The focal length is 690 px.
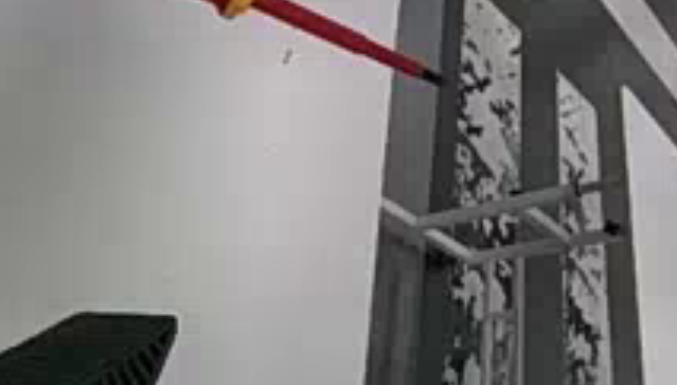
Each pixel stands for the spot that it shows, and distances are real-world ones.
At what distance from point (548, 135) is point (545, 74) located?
285mm

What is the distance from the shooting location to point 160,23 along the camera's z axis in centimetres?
52.8

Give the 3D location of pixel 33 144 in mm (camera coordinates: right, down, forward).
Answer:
(-183, -31, 443)

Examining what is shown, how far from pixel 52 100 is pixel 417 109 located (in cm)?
170.1

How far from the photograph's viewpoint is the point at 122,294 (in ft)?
1.536

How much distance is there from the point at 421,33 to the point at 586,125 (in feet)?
4.061

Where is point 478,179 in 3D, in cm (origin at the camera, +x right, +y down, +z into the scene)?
(46.4, -4.3, 224.8)

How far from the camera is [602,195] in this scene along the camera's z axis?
3.033m

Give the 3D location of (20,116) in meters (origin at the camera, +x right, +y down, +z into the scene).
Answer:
(-0.190, -0.048, 0.441)

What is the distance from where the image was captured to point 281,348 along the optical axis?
1.813 feet

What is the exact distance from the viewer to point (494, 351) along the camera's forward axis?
209.6 centimetres

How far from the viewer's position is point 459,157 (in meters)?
2.190

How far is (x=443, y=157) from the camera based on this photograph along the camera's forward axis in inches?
83.87

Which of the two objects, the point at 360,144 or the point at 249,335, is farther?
the point at 360,144

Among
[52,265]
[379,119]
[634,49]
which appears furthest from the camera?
[634,49]

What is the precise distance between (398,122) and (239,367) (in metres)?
1.537

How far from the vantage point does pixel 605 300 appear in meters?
2.803

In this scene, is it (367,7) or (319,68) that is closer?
(319,68)

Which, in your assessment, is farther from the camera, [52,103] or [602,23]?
[602,23]

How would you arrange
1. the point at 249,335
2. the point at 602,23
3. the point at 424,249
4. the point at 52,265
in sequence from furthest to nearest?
the point at 602,23 → the point at 424,249 → the point at 249,335 → the point at 52,265

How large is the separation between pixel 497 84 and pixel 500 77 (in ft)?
0.130

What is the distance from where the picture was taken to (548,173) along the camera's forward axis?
2664 mm

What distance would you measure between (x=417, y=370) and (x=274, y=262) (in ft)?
4.492
